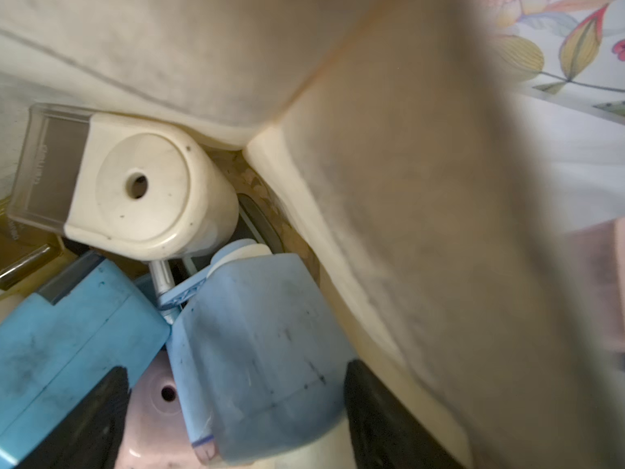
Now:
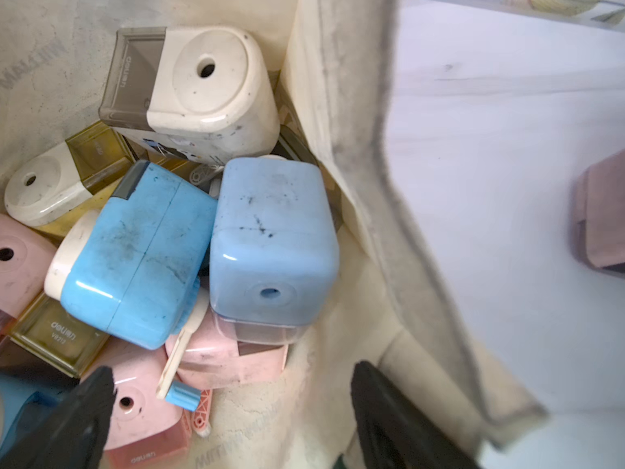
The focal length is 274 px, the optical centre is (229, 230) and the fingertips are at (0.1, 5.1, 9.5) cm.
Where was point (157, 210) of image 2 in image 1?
[86, 328]
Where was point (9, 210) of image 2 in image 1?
out of view
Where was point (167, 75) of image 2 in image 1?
[89, 183]
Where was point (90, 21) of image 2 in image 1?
out of view
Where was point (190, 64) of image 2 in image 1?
[117, 178]
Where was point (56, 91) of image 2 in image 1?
out of view
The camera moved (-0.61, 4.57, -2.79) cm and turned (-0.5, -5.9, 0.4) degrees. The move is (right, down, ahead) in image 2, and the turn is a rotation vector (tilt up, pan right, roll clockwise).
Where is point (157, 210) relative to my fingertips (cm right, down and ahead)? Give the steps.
In image 1: (86, 328)
Lens distortion: small
With the camera's turn undone = (86, 328) rotated by (0.5, 5.9, -0.4) degrees = (121, 322)
Shift in y = 322 - 210 = 112 px
Pixels from centre = 322 - 230 = 92 px
Depth = (focal length * move down - pixels from centre * move ahead) / shift = (274 * 4.57 - 92 * (-2.79)) / 112 = (1252.18 - (-256.68)) / 112 = 1508.86 / 112 = 13.5 cm
Right of the camera = (x - centre x) * depth / focal length = (157 - 229) * 13.5 / 274 = -3.5 cm
Down from the camera = (y - centre y) * depth / focal length = (210 - 230) * 13.5 / 274 = -1.0 cm
From the fingertips = (right, down, depth) - fingertips = (-3.5, -1.0, 13.5) - (0.1, 5.1, 9.5) = (-3.6, -6.1, 4.0) cm
Would the fingertips close on that exact spot? no
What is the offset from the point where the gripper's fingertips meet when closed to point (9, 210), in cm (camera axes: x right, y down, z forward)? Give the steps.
In image 1: out of view, so can't triangulate
Estimated depth ≈ 17.6 cm
Right of the camera = (x - centre x) * depth / focal length = (9 - 229) * 17.6 / 274 = -14.1 cm
Down from the camera = (y - centre y) * depth / focal length = (210 - 230) * 17.6 / 274 = -1.3 cm
From the fingertips = (right, down, depth) - fingertips = (-14.1, -1.3, 17.6) - (0.1, 5.1, 9.5) = (-14.2, -6.4, 8.1) cm
Would the fingertips close on that exact spot? no
